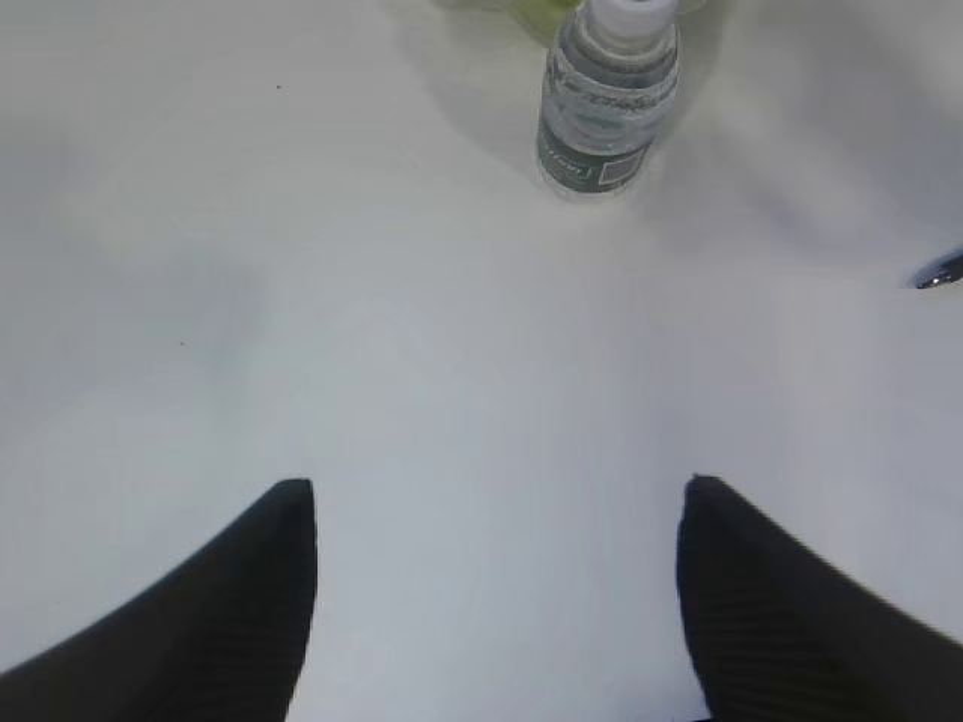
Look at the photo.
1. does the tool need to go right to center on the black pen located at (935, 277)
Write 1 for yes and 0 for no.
1
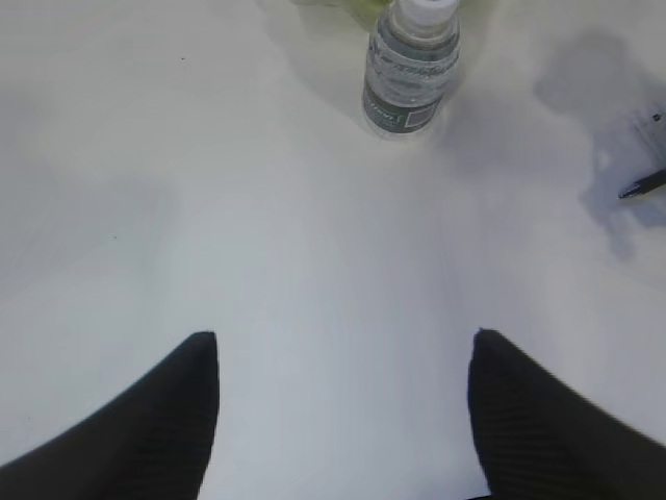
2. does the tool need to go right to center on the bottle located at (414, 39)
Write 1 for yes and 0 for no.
1
